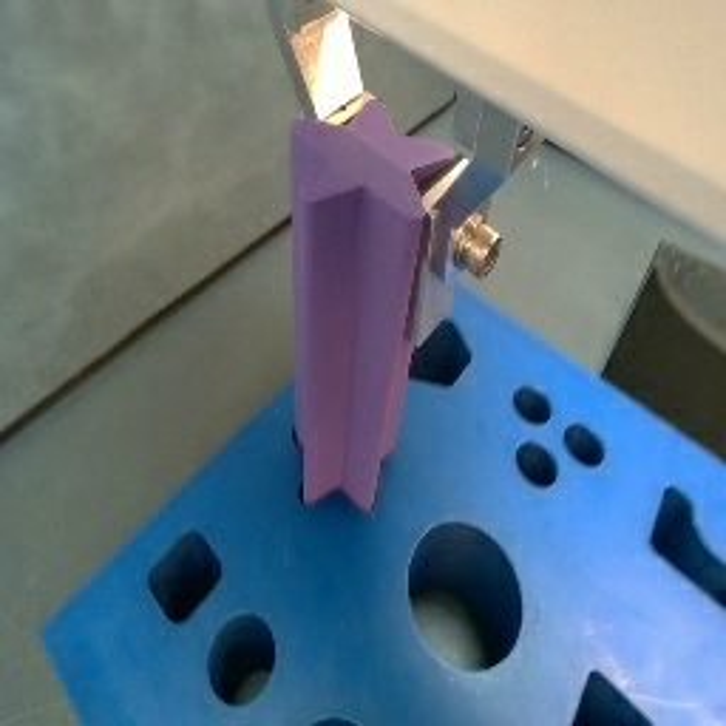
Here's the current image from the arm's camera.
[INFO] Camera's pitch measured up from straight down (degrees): 45
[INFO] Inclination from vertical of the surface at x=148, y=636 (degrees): 88
